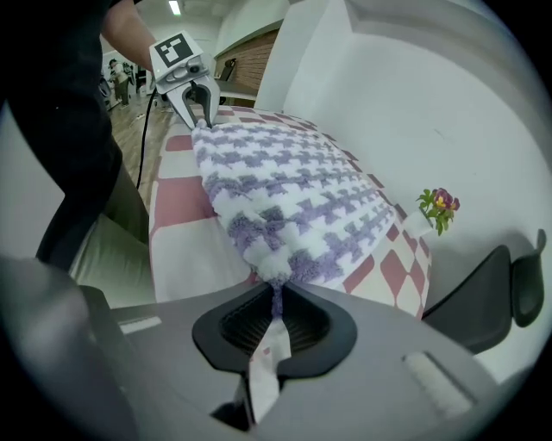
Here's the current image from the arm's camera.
Where along the depth axis is the surface at (235, 140), counting from the camera? Use mm. A rough figure will do. Answer in a sentence. The depth of the surface at (235, 140) is 195 millimeters.
Compute the depth of the surface at (352, 299) in camera coordinates. Use mm. A rough figure will do. Answer in a sentence. Relative to the camera, the surface at (352, 299) sits at a depth of 64 millimeters.
What's the range from the camera to the surface at (362, 190)? Use mm. A rough figure will do. Answer in a sentence. The z-distance from the camera to the surface at (362, 190) is 229 millimeters.
Does the surface at (211, 212) appear deeper in the image than the surface at (307, 301)? yes
In this picture, how far from the camera is the surface at (271, 260)? Use mm. A rough figure will do. Answer in a sentence. The distance between the camera and the surface at (271, 260) comes out to 109 millimeters.
